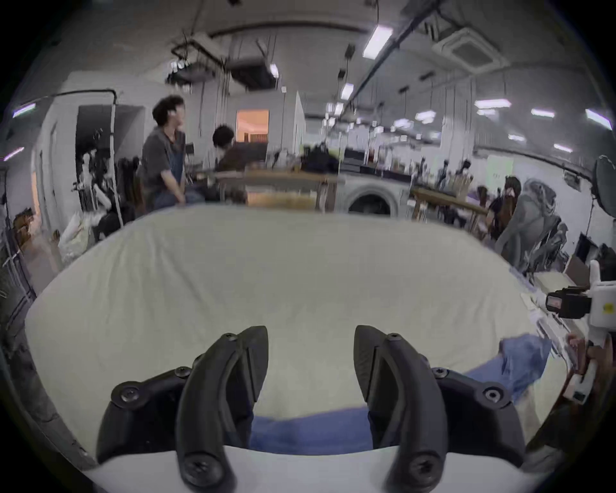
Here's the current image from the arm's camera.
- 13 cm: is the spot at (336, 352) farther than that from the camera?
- Yes
